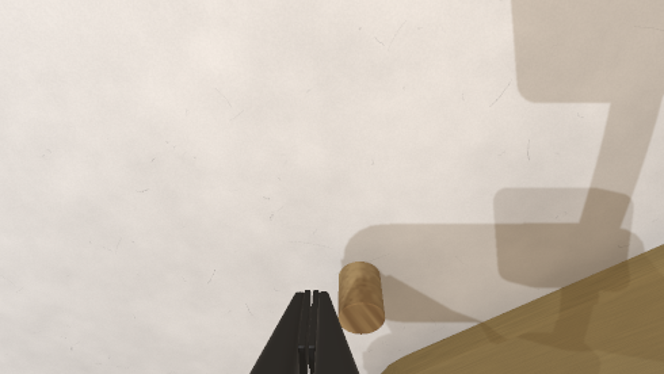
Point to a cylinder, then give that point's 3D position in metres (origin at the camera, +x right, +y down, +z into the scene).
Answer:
[361,298], at (0.014, 0.052, 0.181)

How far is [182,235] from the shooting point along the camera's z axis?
0.197m

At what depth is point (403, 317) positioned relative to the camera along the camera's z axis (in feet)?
0.740

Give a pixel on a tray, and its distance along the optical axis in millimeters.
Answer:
(613,350), 233 millimeters

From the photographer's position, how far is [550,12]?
5.49 inches

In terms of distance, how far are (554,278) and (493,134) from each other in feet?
0.321

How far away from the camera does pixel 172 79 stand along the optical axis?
0.510ft

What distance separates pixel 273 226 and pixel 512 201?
11.6cm

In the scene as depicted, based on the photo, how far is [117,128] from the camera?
6.57 inches

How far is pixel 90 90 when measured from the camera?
158 millimetres

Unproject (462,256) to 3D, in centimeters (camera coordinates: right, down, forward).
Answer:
(6.8, 3.6, 20.0)

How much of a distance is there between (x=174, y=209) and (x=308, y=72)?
9.4 centimetres

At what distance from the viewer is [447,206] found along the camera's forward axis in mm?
184

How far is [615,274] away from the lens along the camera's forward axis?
0.198 meters

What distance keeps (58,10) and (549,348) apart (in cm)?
29.7

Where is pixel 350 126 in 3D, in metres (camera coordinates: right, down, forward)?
(0.008, -0.025, 0.164)

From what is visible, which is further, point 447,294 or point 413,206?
point 447,294
